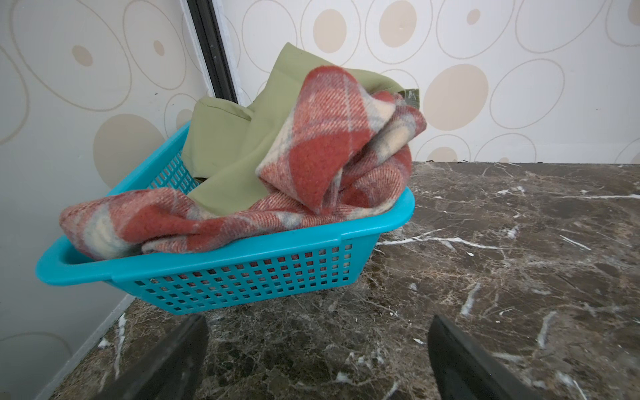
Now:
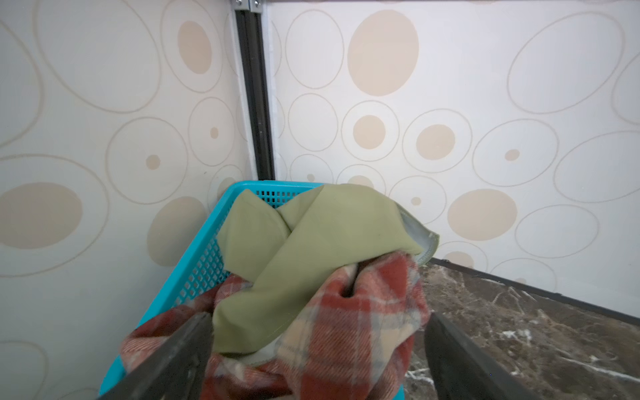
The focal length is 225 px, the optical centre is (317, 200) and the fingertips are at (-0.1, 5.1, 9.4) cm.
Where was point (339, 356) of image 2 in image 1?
[328, 112]
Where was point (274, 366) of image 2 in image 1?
[261, 206]
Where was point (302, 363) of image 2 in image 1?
[286, 146]
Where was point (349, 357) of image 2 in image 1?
[340, 111]
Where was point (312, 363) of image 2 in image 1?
[298, 136]
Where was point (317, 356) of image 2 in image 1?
[303, 126]
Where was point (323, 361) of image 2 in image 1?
[311, 124]
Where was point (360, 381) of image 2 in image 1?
[358, 129]
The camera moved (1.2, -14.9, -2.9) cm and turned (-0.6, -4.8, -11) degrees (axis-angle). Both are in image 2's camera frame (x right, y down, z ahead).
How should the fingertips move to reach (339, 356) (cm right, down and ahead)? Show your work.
Match in image 1: (328, 112)
Lens distortion: small
With the camera's turn undone = (328, 112) rotated by (0.6, 4.8, 11) degrees = (364, 114)
Parallax in y = 114 - 356 = -242 px
Pixels from centre = 114 - 200 = -86 px
Depth = (focal length · move down - pixels from centre · move ahead) / parallax = (225 · (-14.9) - (-86) · (-2.9)) / (-242) = (-3352.5 - 249.4) / (-242) = -3601.9 / (-242) = 14.9 cm
Right of the camera ≈ 1.4 cm
Down from the camera ≈ 9.7 cm
Offset = (right, down, depth) - fingertips = (1.4, 9.7, 14.9) - (-0.1, 5.1, 9.4) = (1.5, 4.6, 5.5) cm
Between the fingers? no
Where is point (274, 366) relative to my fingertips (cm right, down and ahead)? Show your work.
Match in image 1: (261, 206)
Lens distortion: small
With the camera's turn undone = (261, 206) rotated by (0.6, 4.8, 11) degrees = (281, 195)
Parallax in y = 195 - 366 = -171 px
Pixels from centre = 195 - 200 = -5 px
Depth = (focal length · move down - pixels from centre · move ahead) / parallax = (225 · (-14.9) - (-5) · (-2.9)) / (-171) = (-3352.5 - 14.5) / (-171) = -3367 / (-171) = 19.7 cm
Right of the camera ≈ -3.8 cm
Down from the camera ≈ 13.7 cm
Offset = (right, down, depth) - fingertips = (-3.8, 13.7, 19.7) - (-0.1, 5.1, 9.4) = (-3.7, 8.6, 10.3) cm
Between the fingers? no
